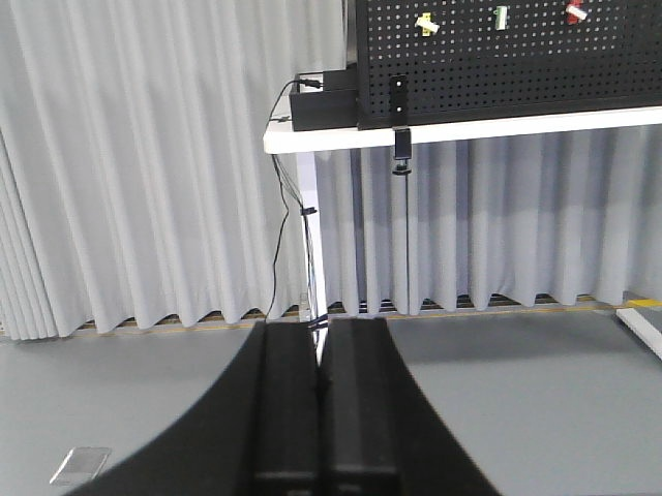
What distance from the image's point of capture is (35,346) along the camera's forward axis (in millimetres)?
1873

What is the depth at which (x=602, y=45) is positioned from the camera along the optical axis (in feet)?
2.983

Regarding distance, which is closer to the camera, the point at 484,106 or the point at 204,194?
the point at 484,106

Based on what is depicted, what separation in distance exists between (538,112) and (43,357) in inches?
68.73

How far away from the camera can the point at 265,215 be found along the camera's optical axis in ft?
5.833

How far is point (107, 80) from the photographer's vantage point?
1.637m

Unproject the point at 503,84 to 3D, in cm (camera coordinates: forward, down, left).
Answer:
(93.1, -25.8, -33.8)

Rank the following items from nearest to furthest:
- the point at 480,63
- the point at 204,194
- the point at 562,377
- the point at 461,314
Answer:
the point at 480,63, the point at 562,377, the point at 204,194, the point at 461,314

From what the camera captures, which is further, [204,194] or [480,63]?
[204,194]

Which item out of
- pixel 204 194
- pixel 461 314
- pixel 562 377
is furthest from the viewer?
pixel 461 314

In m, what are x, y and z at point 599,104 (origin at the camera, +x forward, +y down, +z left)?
(0.947, -0.224, -0.521)

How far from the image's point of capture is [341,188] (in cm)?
170.9

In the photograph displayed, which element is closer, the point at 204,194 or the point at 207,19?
the point at 207,19

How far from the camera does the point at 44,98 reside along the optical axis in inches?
64.12

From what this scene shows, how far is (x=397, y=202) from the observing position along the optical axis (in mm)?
1723

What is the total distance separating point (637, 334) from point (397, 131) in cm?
128.9

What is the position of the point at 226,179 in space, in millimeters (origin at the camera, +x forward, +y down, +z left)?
(1750, -159, 315)

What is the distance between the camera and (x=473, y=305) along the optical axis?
1881mm

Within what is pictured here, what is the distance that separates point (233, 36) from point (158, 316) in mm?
1062

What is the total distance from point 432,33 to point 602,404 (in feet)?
3.699

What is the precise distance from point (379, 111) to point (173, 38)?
908 mm

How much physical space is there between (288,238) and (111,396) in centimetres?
75.4

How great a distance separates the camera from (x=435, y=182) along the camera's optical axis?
171.5 centimetres
